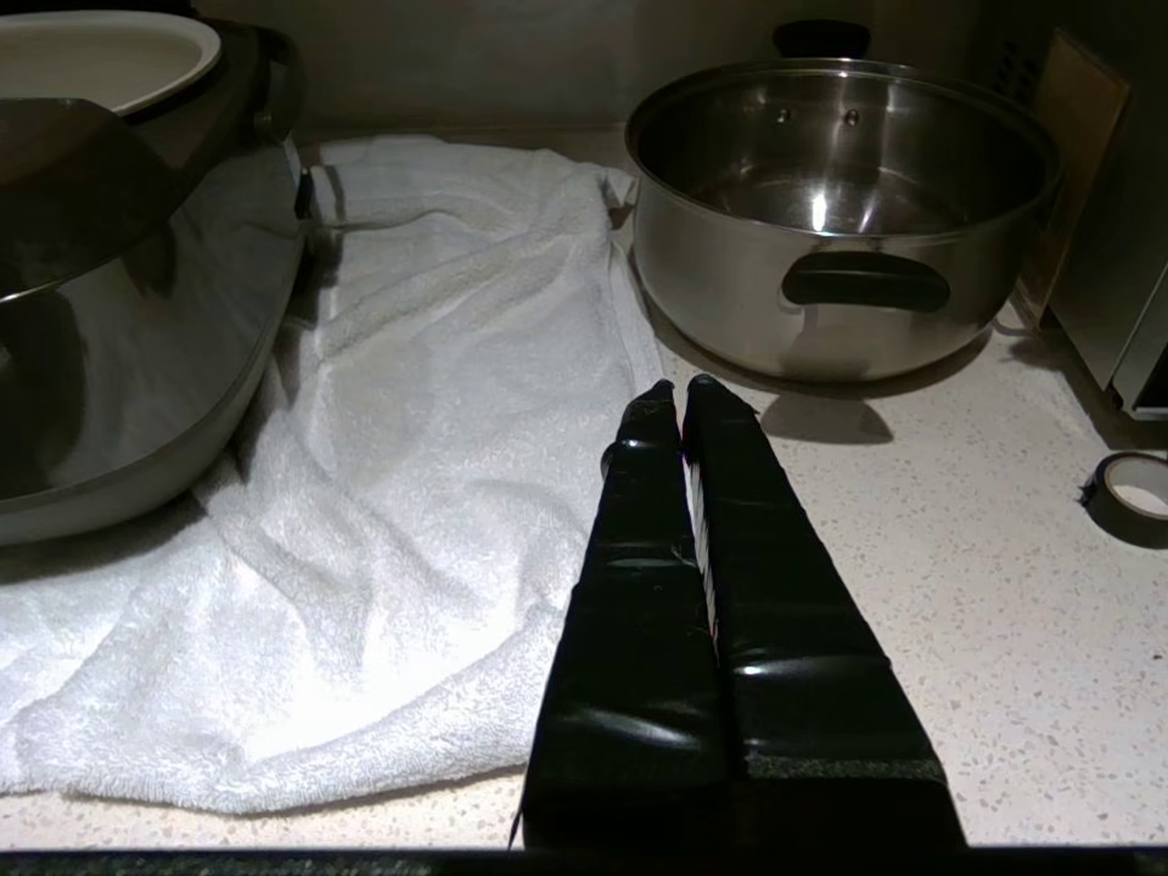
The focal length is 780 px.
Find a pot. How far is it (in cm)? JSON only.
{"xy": [848, 190], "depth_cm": 56.5}
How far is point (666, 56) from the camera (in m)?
0.64
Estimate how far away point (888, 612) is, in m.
0.37
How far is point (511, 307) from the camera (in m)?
0.53
